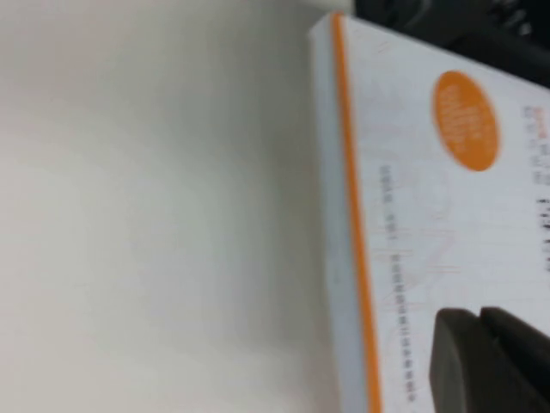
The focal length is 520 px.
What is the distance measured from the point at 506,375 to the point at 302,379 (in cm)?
20.7

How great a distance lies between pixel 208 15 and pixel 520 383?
282 millimetres

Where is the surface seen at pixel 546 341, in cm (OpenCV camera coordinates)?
(4.9, 2.3, 9.3)

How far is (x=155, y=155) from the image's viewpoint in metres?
0.269

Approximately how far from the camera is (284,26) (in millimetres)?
341

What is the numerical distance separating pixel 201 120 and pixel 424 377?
178mm

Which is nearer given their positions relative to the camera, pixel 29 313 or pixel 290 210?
pixel 29 313

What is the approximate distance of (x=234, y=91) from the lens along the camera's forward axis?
307 mm

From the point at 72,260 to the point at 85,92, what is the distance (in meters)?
0.084

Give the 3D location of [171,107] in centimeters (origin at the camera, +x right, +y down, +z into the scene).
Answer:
(-5.4, -5.7, 28.2)

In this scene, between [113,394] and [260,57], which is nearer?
[113,394]

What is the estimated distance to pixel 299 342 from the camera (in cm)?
28.3

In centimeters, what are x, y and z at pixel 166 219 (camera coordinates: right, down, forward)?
(-5.3, 0.3, 26.1)

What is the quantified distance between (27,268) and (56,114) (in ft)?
0.241

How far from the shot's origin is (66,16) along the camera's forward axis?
0.859 feet

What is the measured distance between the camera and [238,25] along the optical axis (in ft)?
1.056

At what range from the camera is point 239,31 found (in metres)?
0.321

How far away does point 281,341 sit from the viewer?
27.6cm

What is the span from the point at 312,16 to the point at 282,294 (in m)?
0.192

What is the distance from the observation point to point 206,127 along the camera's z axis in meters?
0.290
